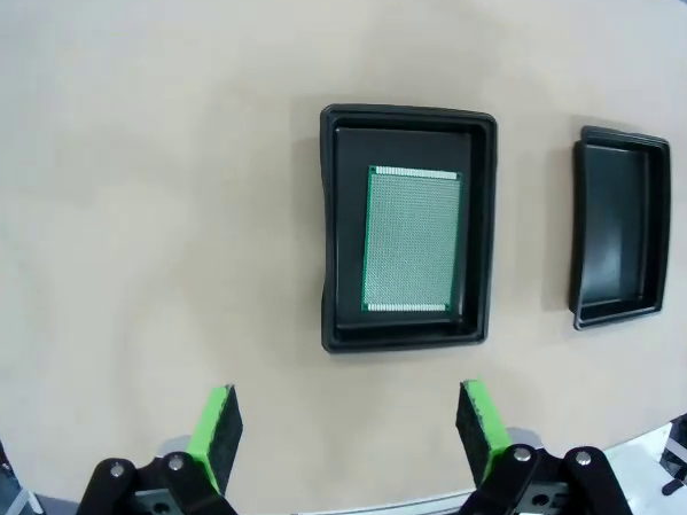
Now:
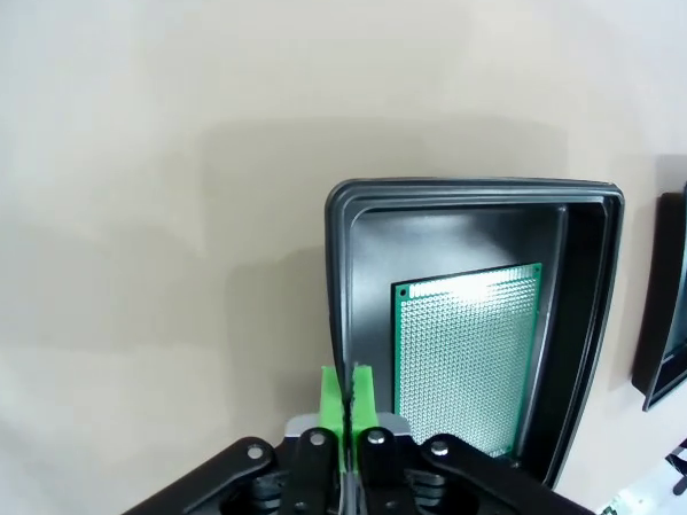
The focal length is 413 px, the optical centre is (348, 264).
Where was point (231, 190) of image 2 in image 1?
[266, 104]
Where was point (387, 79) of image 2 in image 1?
[352, 56]
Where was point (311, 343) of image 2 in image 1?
[298, 194]
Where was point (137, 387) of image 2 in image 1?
[195, 207]
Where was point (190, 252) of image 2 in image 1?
[241, 133]
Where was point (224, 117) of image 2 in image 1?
[267, 69]
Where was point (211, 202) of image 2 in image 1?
[255, 109]
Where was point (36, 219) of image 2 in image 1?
[162, 108]
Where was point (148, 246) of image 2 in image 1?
[220, 127]
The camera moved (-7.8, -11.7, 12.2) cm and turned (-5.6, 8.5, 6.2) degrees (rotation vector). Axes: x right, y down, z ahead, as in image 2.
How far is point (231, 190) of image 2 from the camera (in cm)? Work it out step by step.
In image 1: (266, 104)
Lens distortion: too large to triangulate
Depth ≈ 16.0 cm
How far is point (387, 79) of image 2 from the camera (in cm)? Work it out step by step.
In image 1: (352, 56)
Lens distortion: too large to triangulate
Depth ≈ 16.6 cm
